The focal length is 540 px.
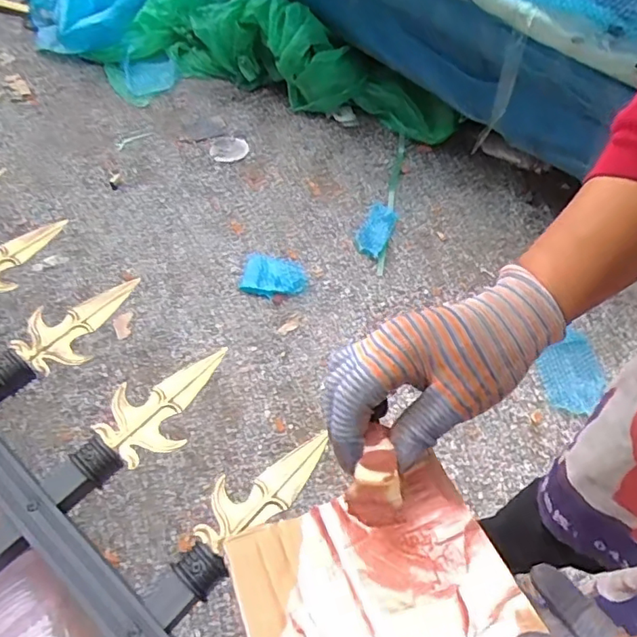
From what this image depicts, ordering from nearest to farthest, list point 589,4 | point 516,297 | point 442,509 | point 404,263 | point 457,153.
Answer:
1. point 516,297
2. point 442,509
3. point 589,4
4. point 404,263
5. point 457,153

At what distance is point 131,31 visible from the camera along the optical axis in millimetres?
1775

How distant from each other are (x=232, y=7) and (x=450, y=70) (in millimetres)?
795

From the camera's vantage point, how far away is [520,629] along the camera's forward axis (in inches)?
11.73

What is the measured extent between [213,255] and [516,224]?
2.706 ft

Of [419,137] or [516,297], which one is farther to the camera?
[419,137]

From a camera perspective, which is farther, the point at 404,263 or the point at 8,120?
the point at 8,120

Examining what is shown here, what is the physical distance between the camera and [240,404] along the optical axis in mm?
1169

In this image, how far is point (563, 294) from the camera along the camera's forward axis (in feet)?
1.014

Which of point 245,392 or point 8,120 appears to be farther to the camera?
point 8,120

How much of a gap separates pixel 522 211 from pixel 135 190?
1.069m

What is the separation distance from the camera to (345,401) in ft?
0.981

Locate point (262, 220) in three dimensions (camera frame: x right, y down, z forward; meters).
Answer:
(-0.152, -0.266, 1.477)

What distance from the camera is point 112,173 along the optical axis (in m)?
1.525

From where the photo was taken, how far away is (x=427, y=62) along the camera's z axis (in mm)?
1414

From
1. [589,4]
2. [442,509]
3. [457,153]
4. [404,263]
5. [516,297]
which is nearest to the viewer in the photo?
[516,297]

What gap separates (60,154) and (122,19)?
1.973 ft

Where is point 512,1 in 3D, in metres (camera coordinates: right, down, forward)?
(0.409, -0.667, 1.145)

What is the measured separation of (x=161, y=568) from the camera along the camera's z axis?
999 millimetres

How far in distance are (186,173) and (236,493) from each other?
0.930 meters

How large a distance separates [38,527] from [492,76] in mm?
1315

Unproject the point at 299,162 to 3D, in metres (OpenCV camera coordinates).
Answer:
(-0.058, -0.463, 1.617)

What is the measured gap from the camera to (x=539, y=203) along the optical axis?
1.514 meters
